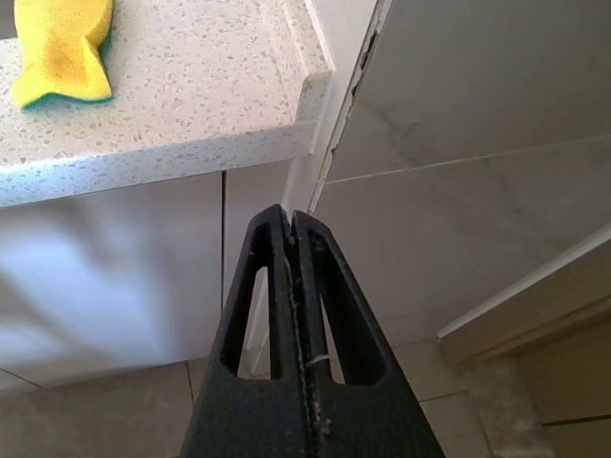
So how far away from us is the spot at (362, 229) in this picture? 49.0 centimeters.
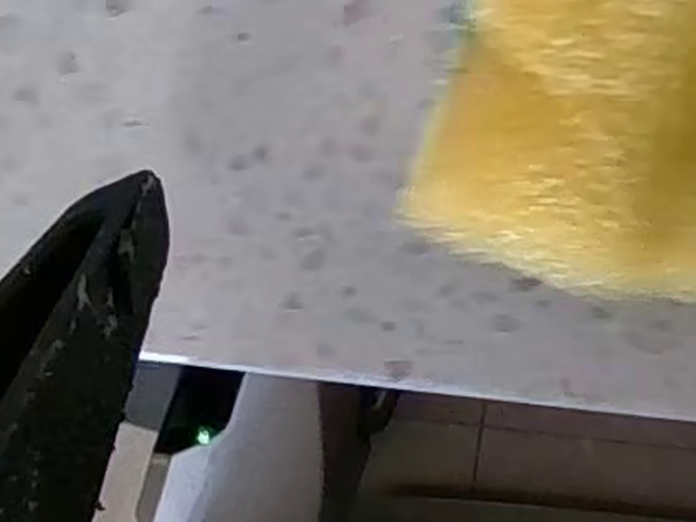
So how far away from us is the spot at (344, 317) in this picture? 15.5 centimeters.
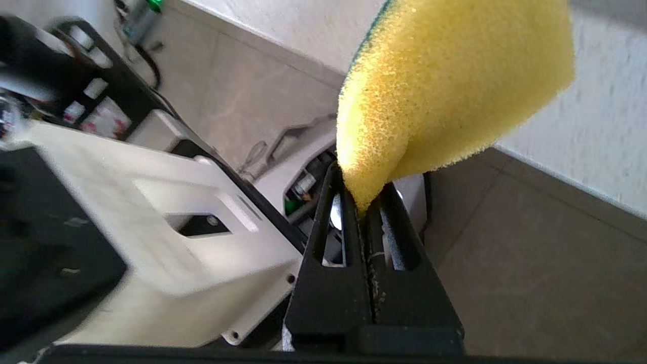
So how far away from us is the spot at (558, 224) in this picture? 102.7 centimeters.
